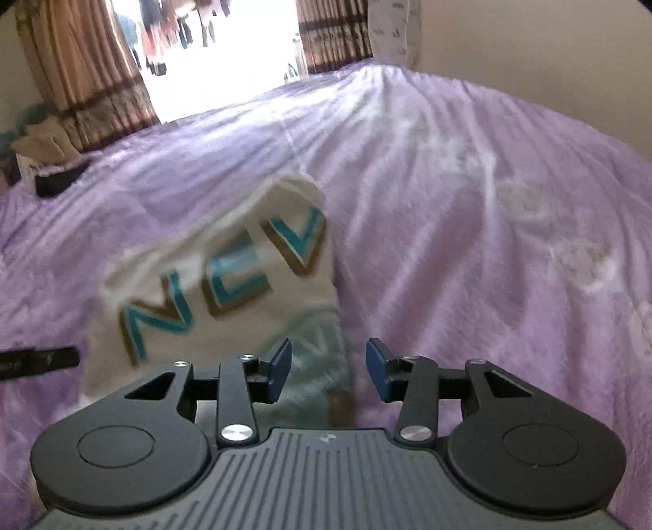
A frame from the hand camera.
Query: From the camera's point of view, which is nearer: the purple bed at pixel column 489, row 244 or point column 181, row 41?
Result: The purple bed at pixel column 489, row 244.
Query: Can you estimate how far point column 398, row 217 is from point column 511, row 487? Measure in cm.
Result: Roughly 24.2cm.
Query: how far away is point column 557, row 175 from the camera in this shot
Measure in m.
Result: Roughly 0.260m.
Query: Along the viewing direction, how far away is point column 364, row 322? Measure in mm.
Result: Roughly 194mm.
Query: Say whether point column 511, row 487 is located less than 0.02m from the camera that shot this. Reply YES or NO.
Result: NO.
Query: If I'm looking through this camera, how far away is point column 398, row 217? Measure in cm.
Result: Roughly 26.0cm.
